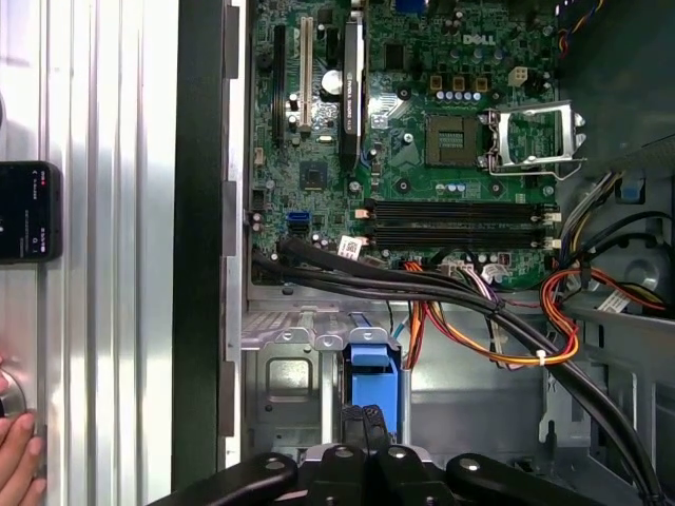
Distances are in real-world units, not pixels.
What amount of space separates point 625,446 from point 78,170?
0.42 m

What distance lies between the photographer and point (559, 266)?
1.057 ft

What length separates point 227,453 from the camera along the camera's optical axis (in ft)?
0.57

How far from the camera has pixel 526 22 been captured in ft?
1.11

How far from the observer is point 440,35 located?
0.34 meters

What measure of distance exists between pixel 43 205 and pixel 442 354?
34.2cm

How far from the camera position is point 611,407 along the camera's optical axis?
0.759ft

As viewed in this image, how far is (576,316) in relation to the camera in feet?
0.99

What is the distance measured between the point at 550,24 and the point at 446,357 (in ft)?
0.94

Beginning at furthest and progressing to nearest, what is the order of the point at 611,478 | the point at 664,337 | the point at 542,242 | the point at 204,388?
the point at 542,242, the point at 611,478, the point at 664,337, the point at 204,388

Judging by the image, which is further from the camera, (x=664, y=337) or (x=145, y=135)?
(x=145, y=135)

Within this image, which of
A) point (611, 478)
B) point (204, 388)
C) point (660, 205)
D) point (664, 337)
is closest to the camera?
point (204, 388)

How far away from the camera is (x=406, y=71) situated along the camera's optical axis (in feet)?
1.09

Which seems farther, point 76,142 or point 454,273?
point 76,142

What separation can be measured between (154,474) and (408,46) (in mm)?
405

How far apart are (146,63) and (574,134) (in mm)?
345

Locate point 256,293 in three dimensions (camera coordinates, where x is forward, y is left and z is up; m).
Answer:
(0.328, 0.064, -0.028)

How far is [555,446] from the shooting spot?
0.29 metres

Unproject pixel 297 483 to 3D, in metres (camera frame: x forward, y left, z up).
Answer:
(0.105, 0.010, -0.057)

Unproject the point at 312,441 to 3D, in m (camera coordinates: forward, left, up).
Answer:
(0.339, 0.020, -0.149)

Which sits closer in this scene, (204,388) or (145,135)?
(204,388)

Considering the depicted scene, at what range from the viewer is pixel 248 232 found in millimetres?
321

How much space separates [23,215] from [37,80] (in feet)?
0.37
